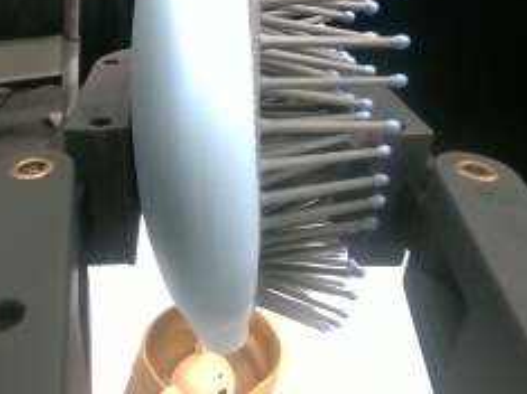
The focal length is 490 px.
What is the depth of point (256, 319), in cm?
27.3
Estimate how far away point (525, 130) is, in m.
0.994
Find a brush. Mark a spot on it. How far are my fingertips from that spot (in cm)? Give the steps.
Where the fingertips would meet: at (224, 105), depth ≈ 10.8 cm
Brush: at (193, 115), depth ≈ 6.7 cm
Ahead = object depth - fingertip depth = 6.7 - 10.8 = -4.1 cm
Right of the fingertips ≈ -0.6 cm
Down from the fingertips ≈ 0.3 cm
Straight-line distance = √(ahead² + right² + down²) = √((-4.1)² + (-0.6)² + 0.3²) = 4.2 cm
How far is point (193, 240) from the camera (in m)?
0.071
